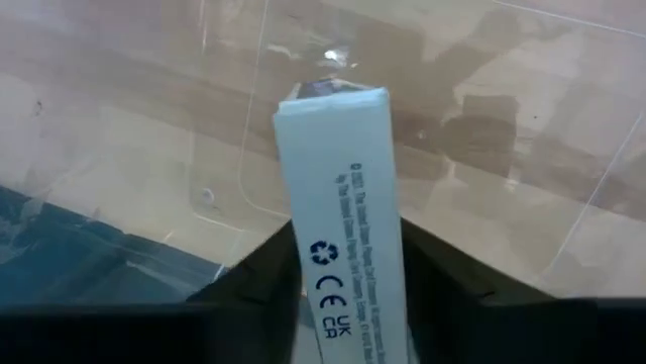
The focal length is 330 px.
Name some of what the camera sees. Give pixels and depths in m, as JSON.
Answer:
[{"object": "white card box", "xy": [338, 192], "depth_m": 0.072}]

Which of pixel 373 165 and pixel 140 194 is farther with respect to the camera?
pixel 140 194

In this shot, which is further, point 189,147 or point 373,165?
point 189,147

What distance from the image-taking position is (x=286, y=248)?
0.08 m

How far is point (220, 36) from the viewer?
141 millimetres

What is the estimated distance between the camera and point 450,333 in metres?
0.07

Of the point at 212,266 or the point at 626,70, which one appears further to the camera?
the point at 212,266

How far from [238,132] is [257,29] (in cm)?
4.6

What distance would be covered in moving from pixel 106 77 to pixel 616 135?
22.4cm

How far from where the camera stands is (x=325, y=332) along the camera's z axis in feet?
0.28

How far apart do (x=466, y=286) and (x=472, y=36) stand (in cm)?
10.2

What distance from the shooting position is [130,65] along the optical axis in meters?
0.15

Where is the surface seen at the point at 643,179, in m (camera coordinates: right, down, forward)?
(0.132, 0.000, 0.133)

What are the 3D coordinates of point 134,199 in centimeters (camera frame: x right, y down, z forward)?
(-10.1, 1.1, 17.7)

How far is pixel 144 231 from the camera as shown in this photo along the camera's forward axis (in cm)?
18.4

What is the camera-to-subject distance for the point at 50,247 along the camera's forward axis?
0.656 feet

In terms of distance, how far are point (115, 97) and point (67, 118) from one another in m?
0.03

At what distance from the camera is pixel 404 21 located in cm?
12.7
